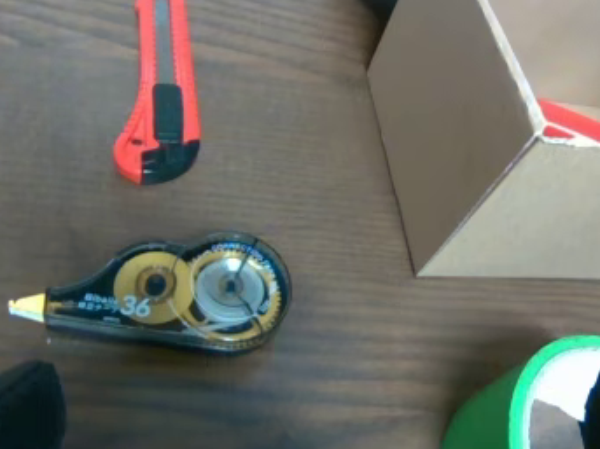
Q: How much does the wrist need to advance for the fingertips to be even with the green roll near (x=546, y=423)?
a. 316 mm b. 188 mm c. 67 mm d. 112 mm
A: d
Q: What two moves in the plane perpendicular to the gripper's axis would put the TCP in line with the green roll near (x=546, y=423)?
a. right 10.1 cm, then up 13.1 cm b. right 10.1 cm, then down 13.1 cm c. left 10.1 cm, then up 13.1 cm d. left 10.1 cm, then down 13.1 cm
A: b
